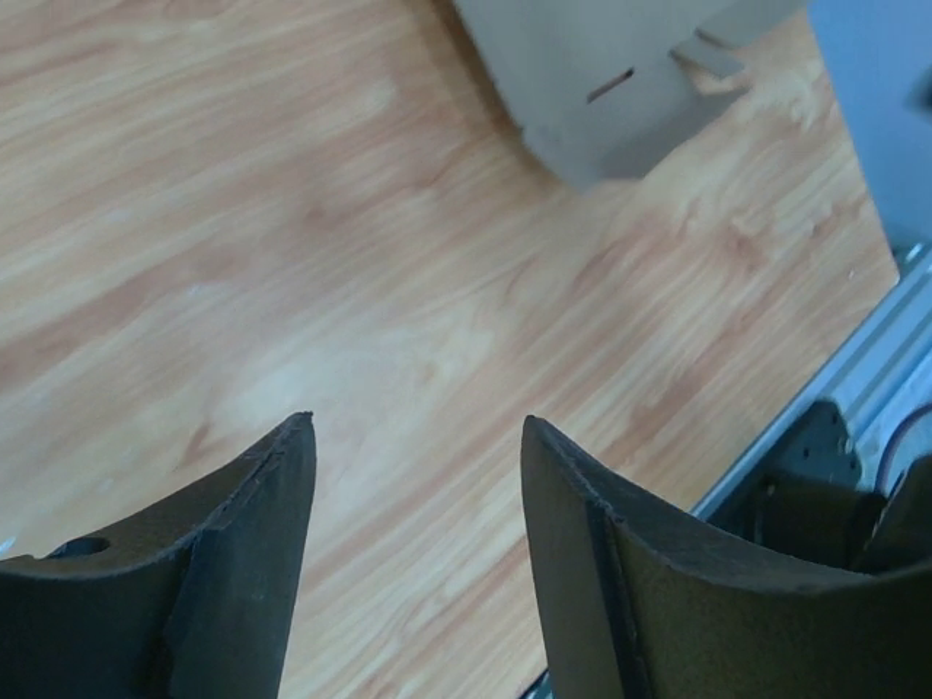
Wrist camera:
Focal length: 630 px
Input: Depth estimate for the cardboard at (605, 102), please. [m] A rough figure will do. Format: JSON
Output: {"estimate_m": 0.36}
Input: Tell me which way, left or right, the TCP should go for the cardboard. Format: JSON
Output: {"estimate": "right"}
